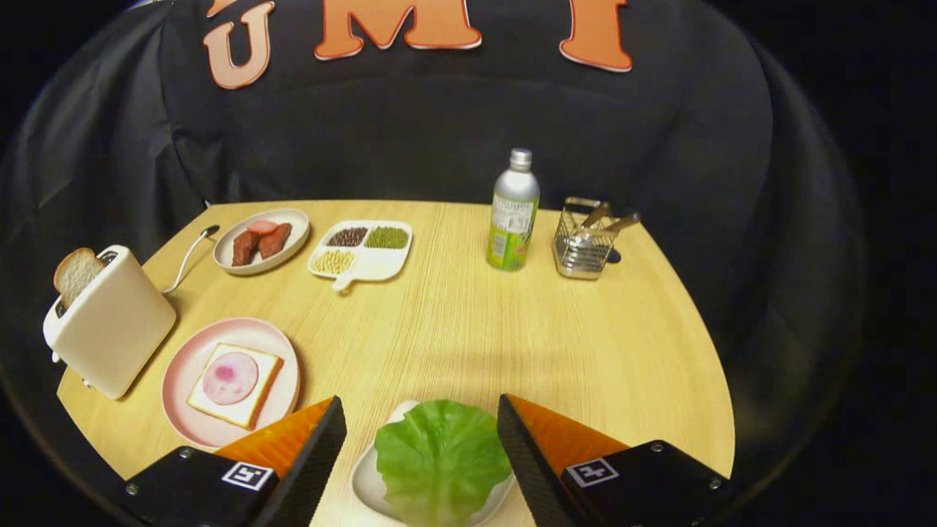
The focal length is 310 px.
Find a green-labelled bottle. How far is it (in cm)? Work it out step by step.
Location: (512, 213)
Edges: (491, 207), (537, 212)
Apparent size = sqrt((537 - 491)**2 + (212 - 207)**2) = 46 px
Real size ~ 5.9 cm
Distance = focal length * real size / apparent size = 310 * 5.9 / 46 = 39.8 cm
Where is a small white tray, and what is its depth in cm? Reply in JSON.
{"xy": [370, 487], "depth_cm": 20.9}
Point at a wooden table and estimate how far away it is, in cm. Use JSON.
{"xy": [471, 331], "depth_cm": 36.2}
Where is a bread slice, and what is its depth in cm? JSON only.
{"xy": [244, 411], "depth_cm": 25.0}
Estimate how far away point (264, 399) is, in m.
0.275
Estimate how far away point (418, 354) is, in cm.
34.2
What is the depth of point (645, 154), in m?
0.489
